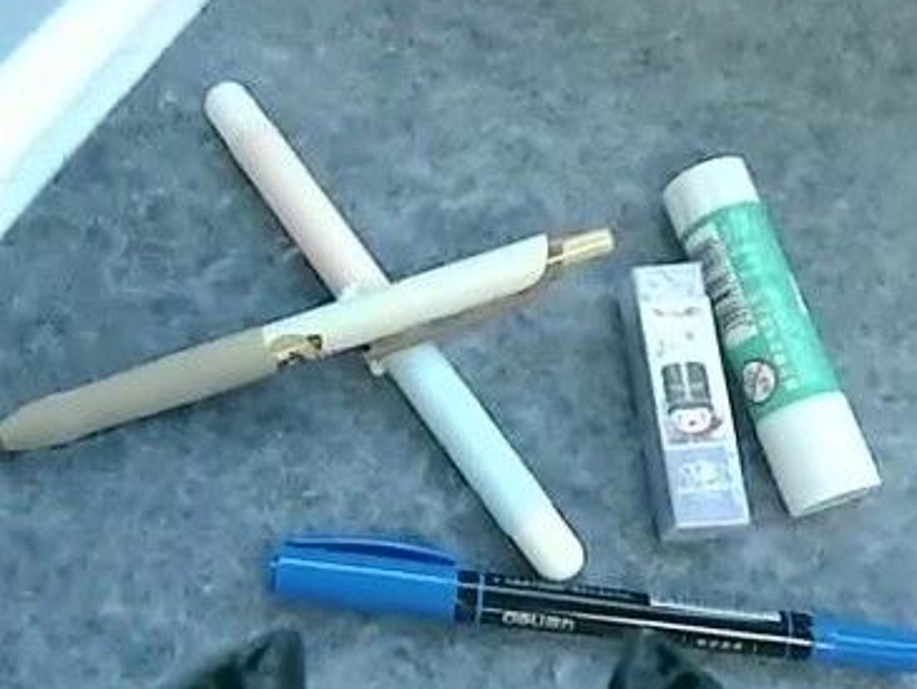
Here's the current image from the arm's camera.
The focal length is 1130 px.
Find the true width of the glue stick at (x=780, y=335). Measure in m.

0.019m

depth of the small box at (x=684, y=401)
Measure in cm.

24.4cm

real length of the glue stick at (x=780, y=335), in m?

0.083m

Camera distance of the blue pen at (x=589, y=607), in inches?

9.3in

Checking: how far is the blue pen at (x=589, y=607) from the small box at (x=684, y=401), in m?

0.049m

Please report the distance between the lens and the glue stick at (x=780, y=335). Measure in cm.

24.6cm

